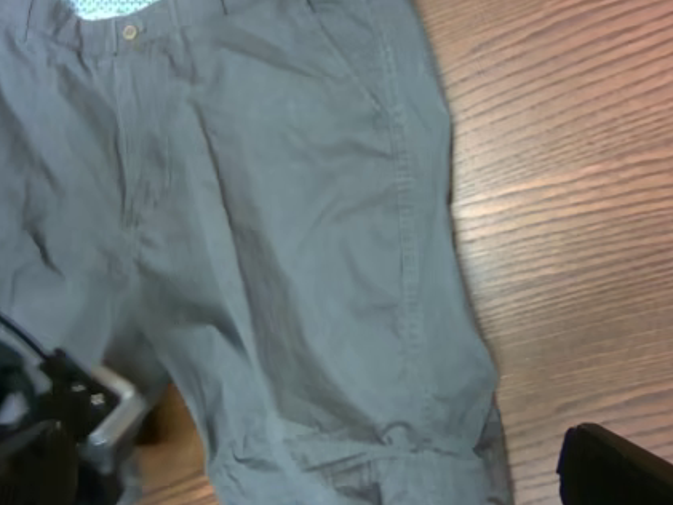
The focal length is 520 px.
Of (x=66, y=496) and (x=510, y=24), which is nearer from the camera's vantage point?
(x=66, y=496)

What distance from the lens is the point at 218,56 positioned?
0.469 meters

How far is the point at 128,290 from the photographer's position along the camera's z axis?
47.6 cm

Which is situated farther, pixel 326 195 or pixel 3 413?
pixel 326 195

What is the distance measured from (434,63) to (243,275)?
9.24 inches

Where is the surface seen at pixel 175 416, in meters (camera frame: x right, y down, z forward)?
(-0.149, 0.151, 0.469)

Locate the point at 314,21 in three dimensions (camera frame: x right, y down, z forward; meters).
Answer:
(-0.020, -0.198, 0.446)

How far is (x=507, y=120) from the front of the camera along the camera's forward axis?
40.4 centimetres

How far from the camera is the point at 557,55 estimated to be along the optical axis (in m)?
0.396

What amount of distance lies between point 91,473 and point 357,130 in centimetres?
32.0

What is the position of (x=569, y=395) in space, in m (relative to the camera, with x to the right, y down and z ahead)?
(0.172, 0.106, 0.386)

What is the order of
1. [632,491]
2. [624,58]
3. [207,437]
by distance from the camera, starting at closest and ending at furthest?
[632,491]
[624,58]
[207,437]

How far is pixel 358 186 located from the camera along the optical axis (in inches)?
16.94

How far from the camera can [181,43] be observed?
481 millimetres

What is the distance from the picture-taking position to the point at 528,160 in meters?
0.399

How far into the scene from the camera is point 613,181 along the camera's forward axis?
38.3cm

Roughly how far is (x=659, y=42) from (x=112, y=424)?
0.469 meters

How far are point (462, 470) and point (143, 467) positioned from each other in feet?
0.971

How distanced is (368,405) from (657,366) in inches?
8.32

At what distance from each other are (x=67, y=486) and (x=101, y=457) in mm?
285

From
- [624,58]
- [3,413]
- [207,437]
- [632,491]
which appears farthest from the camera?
[207,437]

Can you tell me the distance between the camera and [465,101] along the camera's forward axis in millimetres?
412

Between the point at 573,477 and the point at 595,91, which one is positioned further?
the point at 595,91
